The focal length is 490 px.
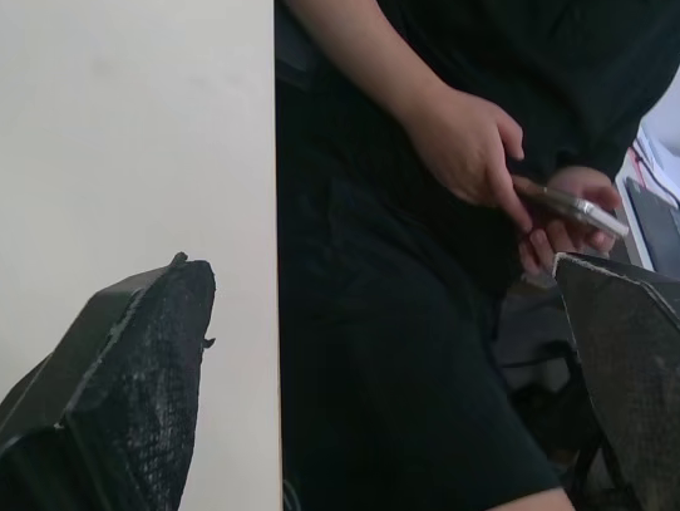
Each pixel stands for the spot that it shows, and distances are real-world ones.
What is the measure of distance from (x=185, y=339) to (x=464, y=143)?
433 mm

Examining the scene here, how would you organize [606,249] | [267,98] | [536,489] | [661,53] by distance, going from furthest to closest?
[661,53]
[606,249]
[536,489]
[267,98]

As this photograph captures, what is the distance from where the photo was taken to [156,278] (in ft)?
0.260

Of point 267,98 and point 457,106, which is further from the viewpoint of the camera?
point 457,106

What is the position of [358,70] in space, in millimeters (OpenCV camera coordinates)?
(18, -185, 502)

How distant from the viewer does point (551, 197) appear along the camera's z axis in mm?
458

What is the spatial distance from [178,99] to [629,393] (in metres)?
0.201

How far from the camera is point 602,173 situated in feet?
1.898

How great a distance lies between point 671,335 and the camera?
0.066 metres

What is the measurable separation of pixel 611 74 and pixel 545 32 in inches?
3.46

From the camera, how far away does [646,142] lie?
0.885 metres

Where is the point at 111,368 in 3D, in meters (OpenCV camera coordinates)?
(-0.029, 0.014, 0.062)

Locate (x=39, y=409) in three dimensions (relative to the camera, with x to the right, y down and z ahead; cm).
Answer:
(-3.4, 1.8, 5.6)

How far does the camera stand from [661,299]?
0.231ft

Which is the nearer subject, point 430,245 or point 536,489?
point 536,489

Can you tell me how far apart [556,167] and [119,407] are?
59.2 cm

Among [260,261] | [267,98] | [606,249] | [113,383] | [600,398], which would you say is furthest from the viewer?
[606,249]

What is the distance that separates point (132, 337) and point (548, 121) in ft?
1.873

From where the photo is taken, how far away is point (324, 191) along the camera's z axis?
1.675 feet

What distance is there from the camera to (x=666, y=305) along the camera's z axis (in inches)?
2.71

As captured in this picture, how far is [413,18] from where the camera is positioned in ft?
1.876

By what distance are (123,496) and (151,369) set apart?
0.016m

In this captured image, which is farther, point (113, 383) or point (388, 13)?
point (388, 13)
